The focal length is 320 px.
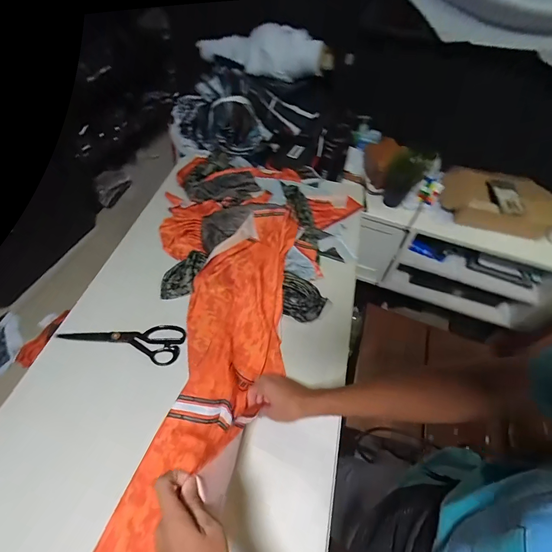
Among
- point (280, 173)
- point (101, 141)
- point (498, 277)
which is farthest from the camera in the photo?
point (101, 141)

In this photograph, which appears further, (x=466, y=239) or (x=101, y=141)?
(x=101, y=141)

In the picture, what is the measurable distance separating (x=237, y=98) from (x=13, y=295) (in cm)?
157.0

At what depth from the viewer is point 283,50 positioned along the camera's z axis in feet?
3.113

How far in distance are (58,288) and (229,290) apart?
63.45 inches

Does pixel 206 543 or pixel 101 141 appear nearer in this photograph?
pixel 206 543

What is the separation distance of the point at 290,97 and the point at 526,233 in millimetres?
889

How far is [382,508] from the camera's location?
0.355 meters

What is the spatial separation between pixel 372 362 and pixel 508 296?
1.948 feet

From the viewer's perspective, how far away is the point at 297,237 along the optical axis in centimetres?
79.8

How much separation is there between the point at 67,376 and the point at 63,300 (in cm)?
149.3

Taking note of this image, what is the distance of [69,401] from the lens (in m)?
0.634

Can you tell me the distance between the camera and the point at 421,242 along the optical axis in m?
1.139

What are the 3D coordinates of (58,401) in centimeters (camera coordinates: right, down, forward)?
(-42.3, 24.5, 62.8)

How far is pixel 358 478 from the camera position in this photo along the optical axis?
0.525 metres

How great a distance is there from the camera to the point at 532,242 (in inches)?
40.44

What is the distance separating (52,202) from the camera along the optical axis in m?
1.737

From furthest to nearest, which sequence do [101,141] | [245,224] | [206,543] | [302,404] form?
[101,141] > [245,224] > [302,404] > [206,543]

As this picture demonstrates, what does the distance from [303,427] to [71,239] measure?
184.0cm

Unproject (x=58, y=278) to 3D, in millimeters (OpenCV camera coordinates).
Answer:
(-1249, 14, 1857)

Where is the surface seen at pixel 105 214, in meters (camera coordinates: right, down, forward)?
(-1.003, -0.362, 1.896)

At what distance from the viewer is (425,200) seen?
3.538ft

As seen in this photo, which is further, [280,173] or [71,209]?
[71,209]
